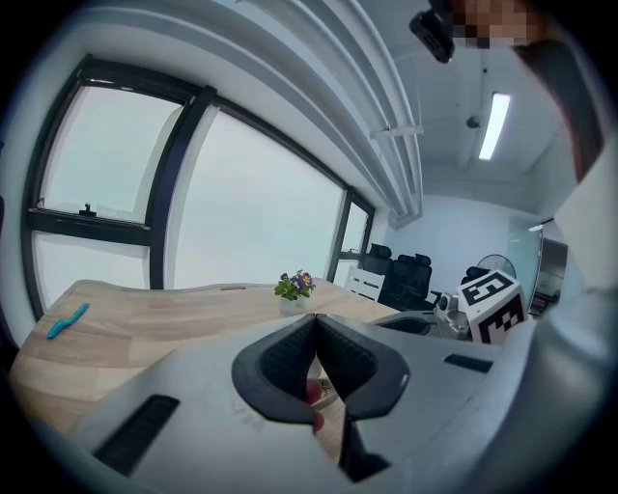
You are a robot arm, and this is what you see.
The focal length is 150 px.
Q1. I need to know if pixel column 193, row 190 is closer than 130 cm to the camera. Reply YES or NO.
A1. YES

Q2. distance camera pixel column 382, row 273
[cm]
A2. about 184.0 cm

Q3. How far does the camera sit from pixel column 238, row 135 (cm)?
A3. about 78.8 cm

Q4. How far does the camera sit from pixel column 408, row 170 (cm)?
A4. about 257.9 cm

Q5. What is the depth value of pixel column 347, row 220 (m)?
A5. about 1.812 m

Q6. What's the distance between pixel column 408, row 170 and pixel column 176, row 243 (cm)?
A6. about 382.2 cm

